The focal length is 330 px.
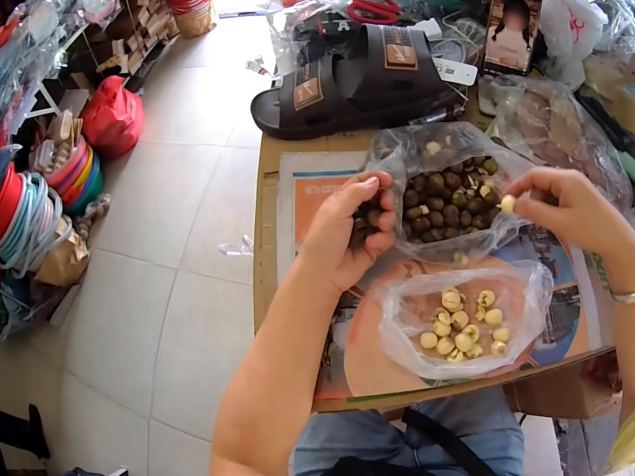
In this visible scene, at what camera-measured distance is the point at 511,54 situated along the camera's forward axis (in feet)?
1.201

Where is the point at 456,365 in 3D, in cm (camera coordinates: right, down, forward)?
(12.1, 11.7, 26.4)

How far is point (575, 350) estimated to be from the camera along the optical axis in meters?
0.267

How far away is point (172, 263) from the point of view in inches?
48.72

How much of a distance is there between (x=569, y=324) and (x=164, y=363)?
123.0 cm

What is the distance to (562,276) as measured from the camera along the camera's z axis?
0.294 m

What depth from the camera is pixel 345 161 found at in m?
0.394

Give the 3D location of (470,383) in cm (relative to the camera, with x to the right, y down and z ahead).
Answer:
(14.3, 14.5, 27.7)

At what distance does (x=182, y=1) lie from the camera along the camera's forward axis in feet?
5.421

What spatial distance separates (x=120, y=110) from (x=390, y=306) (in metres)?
1.678

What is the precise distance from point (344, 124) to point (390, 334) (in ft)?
0.855

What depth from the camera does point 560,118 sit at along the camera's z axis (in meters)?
0.313

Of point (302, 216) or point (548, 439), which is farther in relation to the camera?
point (548, 439)

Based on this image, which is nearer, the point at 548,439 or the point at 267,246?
the point at 267,246

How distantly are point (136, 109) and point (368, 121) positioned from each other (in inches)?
64.97

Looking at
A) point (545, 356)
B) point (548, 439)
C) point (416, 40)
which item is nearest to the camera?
point (545, 356)

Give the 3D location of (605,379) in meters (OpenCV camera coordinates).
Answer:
(0.483, 0.257, 0.372)

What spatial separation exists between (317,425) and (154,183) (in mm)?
1360

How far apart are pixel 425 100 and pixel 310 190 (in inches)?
7.39

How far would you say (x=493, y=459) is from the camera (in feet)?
1.261

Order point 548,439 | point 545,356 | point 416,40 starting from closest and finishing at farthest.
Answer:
1. point 545,356
2. point 416,40
3. point 548,439

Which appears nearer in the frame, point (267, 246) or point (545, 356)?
point (545, 356)

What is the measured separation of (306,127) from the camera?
1.338 ft
